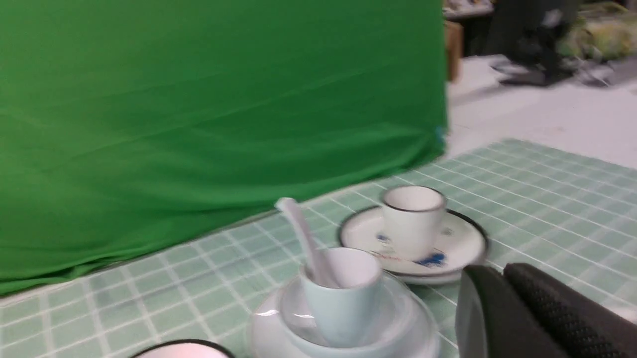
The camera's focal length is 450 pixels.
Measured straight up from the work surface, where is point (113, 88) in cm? 22.2 cm.
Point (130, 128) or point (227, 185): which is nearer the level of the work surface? Point (227, 185).
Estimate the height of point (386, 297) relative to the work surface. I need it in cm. 3.3 cm.
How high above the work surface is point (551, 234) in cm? 0.0 cm.
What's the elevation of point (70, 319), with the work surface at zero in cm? 0.0 cm.
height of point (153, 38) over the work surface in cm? 27.4 cm.
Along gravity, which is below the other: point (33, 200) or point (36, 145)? Point (33, 200).
